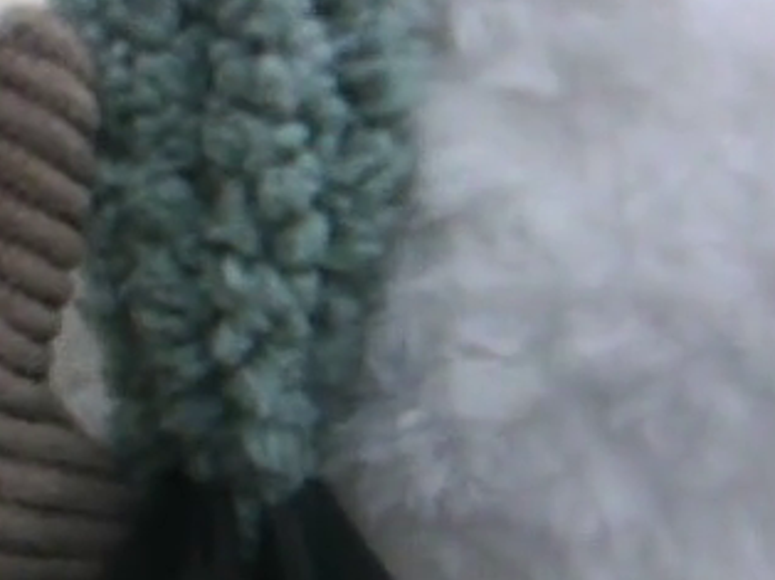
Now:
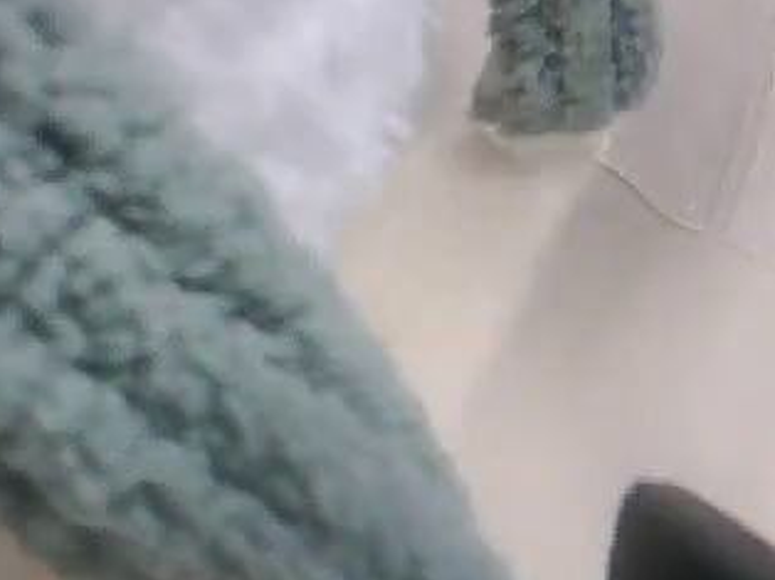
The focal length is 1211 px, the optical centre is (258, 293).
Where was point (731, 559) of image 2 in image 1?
on the gripper
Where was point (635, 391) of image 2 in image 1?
out of view
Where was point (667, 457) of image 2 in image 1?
out of view
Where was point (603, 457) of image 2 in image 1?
out of view
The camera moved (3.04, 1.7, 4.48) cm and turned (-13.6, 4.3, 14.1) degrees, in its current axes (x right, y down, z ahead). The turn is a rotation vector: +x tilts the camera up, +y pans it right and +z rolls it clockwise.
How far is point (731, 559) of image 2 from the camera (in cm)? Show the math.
Match in image 1: it moves with the camera, so can't triangulate
Depth by eye ≈ 10.0 cm
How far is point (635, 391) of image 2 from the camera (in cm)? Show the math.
Match in image 1: out of view, so can't triangulate
Depth by eye ≈ 21.8 cm
